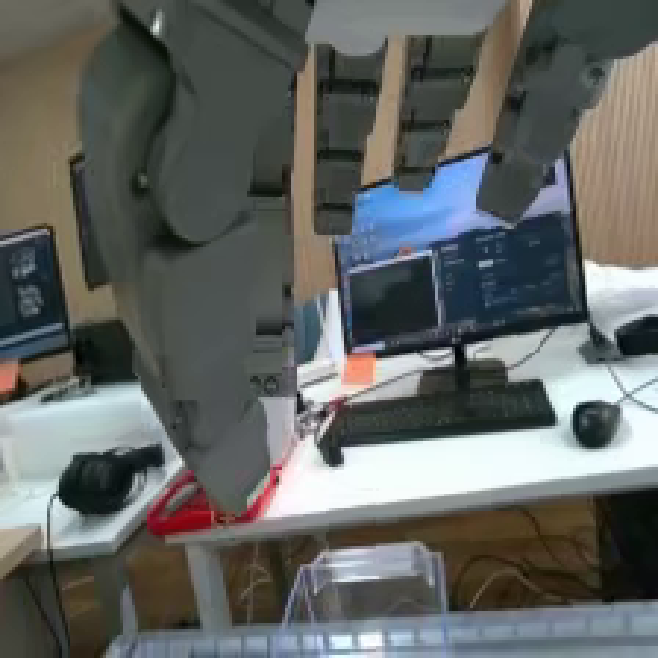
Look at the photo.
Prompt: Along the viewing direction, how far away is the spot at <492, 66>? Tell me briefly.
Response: Seen from the camera, the spot at <492, 66> lies at a depth of 2176 millimeters.

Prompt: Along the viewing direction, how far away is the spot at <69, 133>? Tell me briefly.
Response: Seen from the camera, the spot at <69, 133> lies at a depth of 2576 millimeters.

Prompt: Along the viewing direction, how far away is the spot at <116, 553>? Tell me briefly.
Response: Seen from the camera, the spot at <116, 553> lies at a depth of 711 millimeters.

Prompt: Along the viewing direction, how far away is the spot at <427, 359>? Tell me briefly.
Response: Seen from the camera, the spot at <427, 359> lies at a depth of 1135 millimeters.

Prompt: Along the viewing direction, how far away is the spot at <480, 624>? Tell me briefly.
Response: Seen from the camera, the spot at <480, 624> lies at a depth of 301 millimeters.

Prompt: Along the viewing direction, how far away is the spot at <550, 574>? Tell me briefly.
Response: Seen from the camera, the spot at <550, 574> lies at a depth of 1409 millimeters.

